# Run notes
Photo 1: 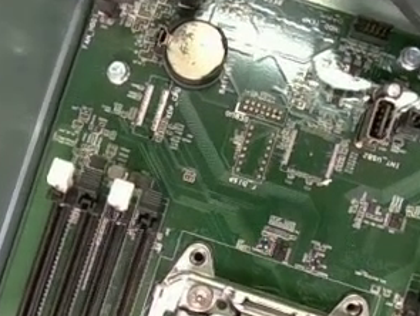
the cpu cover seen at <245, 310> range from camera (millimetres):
183
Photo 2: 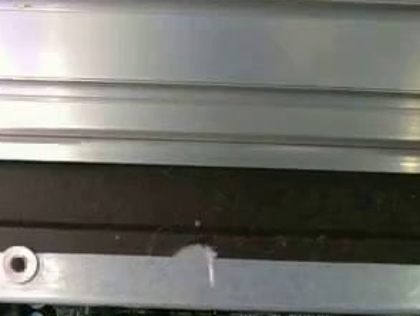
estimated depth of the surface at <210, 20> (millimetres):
257
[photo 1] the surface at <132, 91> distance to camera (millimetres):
199
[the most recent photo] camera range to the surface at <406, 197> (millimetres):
73
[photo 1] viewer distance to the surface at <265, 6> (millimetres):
203
